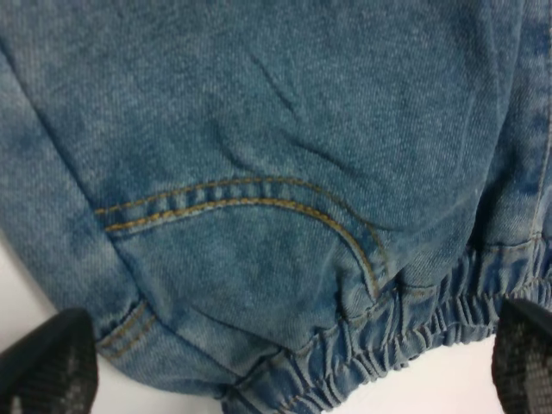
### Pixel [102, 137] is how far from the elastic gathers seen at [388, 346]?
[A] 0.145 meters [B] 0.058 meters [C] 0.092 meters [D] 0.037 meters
A

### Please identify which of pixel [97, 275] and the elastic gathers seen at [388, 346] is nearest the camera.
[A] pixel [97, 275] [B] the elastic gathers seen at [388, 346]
A

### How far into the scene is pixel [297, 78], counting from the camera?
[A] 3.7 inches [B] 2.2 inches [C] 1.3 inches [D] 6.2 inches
D

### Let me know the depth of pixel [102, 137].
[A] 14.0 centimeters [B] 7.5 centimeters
A

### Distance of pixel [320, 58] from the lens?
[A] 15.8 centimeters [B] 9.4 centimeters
A

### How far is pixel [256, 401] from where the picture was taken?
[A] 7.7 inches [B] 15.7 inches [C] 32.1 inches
A

